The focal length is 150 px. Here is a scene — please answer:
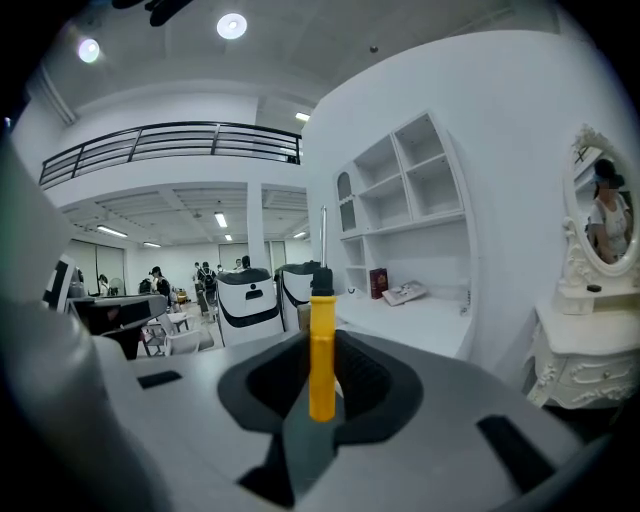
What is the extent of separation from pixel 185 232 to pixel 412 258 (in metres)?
6.230

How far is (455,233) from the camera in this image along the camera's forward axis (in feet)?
2.524

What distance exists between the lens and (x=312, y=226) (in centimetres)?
253.0

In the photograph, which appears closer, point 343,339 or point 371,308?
point 343,339

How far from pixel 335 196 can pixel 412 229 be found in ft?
2.519

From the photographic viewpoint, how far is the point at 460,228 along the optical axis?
2.426 ft

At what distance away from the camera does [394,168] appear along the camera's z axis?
1085 mm

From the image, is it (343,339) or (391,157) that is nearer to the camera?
(343,339)

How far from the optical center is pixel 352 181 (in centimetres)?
118.9

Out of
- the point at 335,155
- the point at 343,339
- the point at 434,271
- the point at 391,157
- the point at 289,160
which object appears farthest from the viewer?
the point at 289,160

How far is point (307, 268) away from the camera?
5.533ft

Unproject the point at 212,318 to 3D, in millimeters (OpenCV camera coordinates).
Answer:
(-3148, 1804, 3575)

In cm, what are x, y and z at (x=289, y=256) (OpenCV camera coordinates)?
(-107.2, 3.7, 478.6)

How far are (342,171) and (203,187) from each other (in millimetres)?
2254

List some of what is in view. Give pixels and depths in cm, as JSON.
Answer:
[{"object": "screwdriver", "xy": [320, 351], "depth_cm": 9.9}]

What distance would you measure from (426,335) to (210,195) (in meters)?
3.943

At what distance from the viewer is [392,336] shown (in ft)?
1.896

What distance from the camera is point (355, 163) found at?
1.177 m
